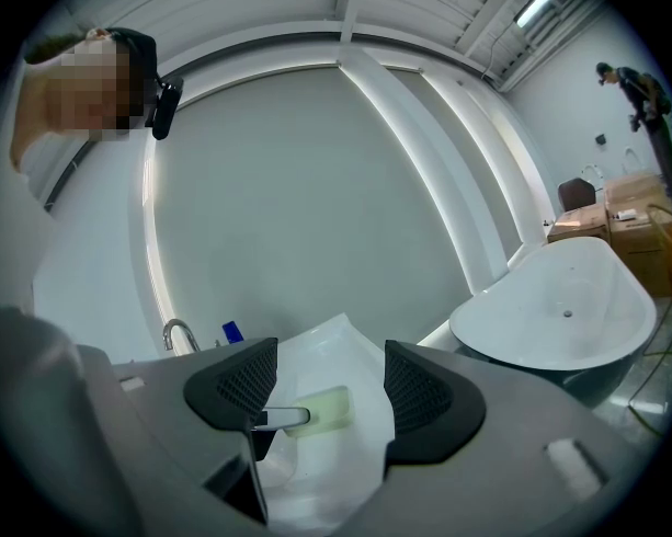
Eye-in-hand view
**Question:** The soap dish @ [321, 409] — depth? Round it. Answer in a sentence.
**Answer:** The z-distance from the camera to the soap dish @ [321, 409] is 25 centimeters.

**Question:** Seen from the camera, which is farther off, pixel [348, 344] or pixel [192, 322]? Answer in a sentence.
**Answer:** Given pixel [348, 344] and pixel [192, 322], the farther one from the lens is pixel [192, 322].

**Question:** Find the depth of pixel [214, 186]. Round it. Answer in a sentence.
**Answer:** In camera coordinates, pixel [214, 186] has a depth of 65 centimeters.

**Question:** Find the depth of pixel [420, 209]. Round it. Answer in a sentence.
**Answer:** Relative to the camera, pixel [420, 209] sits at a depth of 82 centimeters.

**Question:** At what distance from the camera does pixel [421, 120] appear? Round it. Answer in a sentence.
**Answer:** Pixel [421, 120] lies at roughly 70 centimeters from the camera.

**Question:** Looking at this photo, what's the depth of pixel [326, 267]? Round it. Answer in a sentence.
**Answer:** From the lens, pixel [326, 267] is about 72 centimeters away.

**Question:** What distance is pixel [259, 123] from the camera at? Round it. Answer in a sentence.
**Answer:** Along the camera's viewing axis, pixel [259, 123] is 71 centimeters out.

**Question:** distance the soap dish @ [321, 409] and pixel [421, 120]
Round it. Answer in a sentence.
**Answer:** The soap dish @ [321, 409] and pixel [421, 120] sit about 132 centimeters from each other.

